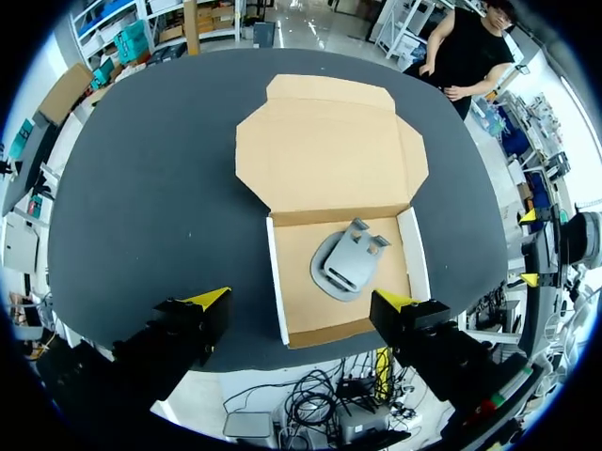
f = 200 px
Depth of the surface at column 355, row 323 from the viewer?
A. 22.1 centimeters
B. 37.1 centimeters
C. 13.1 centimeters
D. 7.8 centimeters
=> A
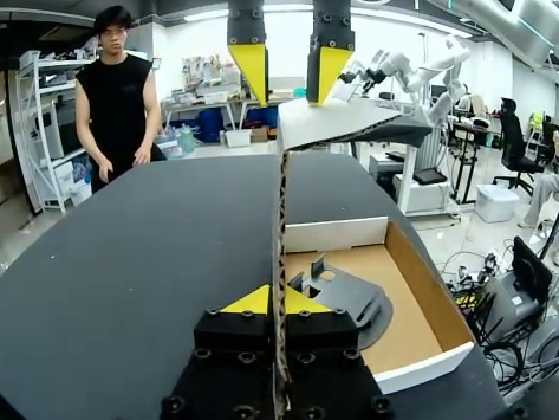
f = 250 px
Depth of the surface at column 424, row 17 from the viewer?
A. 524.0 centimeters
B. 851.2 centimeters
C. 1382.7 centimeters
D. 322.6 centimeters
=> D
